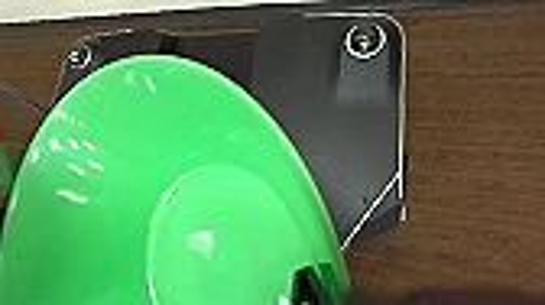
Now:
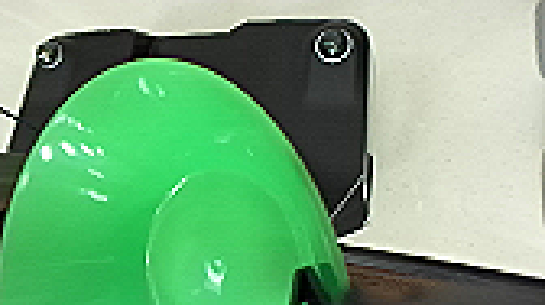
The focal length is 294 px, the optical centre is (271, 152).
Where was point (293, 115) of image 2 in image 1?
[323, 111]
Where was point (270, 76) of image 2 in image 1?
[299, 72]
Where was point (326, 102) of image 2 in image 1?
[357, 98]
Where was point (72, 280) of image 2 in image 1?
[123, 274]
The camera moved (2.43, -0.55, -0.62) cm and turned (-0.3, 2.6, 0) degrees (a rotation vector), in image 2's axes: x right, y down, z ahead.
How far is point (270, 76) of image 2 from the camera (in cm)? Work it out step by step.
In image 1: (299, 72)
Lens distortion: small
Corrected for the turn = (299, 72) rotated by (0.3, -2.6, 0) degrees = (286, 71)
Parallax in x = 286 - 270 = 16 px
Pixels from centre = 286 - 271 = 15 px
Depth = (focal length × move right - pixels from centre × move ahead) / parallax = (294 × 2.43 - 15 × (-0.62)) / 16 = (714.42 - (-9.3)) / 16 = 723.72 / 16 = 45.2 cm
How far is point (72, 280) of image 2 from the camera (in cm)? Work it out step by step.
In image 1: (123, 274)
Lens distortion: small
Corrected for the turn = (123, 274) rotated by (0.3, -2.6, 0) degrees = (106, 275)
Parallax in x = 106 - 72 = 34 px
Pixels from centre = 106 - 271 = -165 px
Depth = (focal length × move right - pixels from centre × move ahead) / parallax = (294 × 2.43 - (-165) × (-0.62)) / 34 = (714.42 - 102.3) / 34 = 612.12 / 34 = 18.0 cm
